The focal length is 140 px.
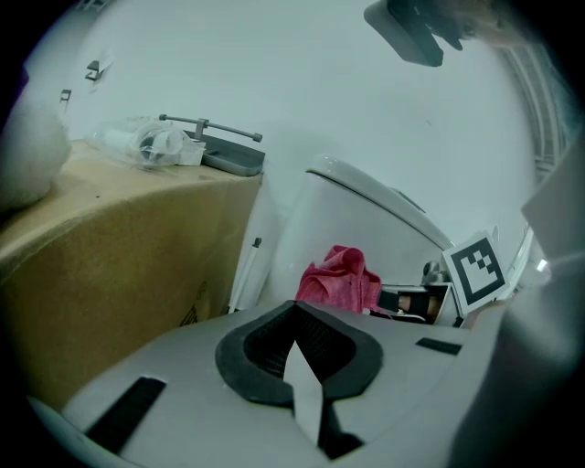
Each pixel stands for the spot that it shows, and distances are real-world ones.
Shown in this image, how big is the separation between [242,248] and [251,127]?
0.35m

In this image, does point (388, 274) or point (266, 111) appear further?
point (266, 111)

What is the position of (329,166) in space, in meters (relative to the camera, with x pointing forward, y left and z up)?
(0.145, -0.041, 0.075)

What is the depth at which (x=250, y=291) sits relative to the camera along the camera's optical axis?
1.614 ft

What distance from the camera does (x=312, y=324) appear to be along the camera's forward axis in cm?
8.1

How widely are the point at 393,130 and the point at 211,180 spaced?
465 millimetres

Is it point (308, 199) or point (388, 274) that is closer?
point (308, 199)

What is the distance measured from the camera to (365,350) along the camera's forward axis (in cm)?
4.6

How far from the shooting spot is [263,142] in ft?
1.03

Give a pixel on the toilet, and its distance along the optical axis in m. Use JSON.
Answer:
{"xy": [366, 228], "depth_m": 0.171}

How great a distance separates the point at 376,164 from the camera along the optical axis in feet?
1.06

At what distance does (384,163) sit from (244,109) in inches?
16.00

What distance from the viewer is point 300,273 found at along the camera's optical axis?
0.664 feet

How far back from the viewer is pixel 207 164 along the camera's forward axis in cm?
25.0

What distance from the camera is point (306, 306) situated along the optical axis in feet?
0.31

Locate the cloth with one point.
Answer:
(340, 279)

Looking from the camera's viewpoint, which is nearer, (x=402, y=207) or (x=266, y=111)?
(x=402, y=207)

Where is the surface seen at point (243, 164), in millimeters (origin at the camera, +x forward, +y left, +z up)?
(294, 115, 163)

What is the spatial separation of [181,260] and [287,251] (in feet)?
0.43

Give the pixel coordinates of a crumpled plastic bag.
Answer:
(146,142)
